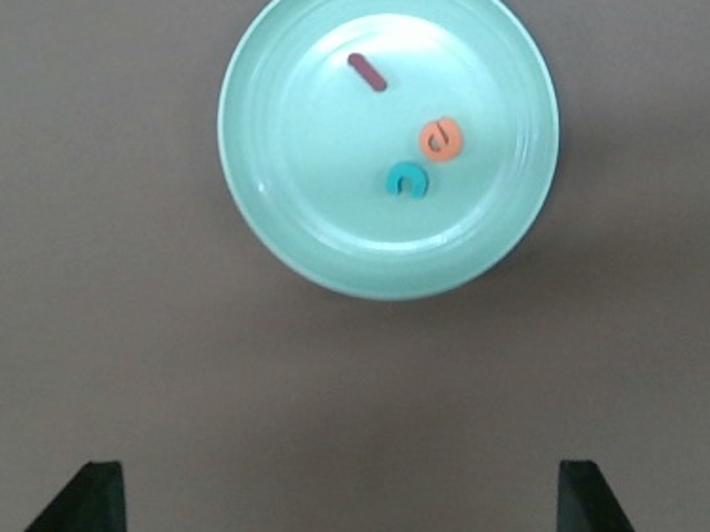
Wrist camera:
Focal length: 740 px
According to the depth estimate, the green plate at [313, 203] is 453 mm from the camera.
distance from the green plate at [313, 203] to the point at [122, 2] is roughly 170 mm
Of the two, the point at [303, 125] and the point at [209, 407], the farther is the point at [209, 407].
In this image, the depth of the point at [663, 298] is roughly 449 mm.
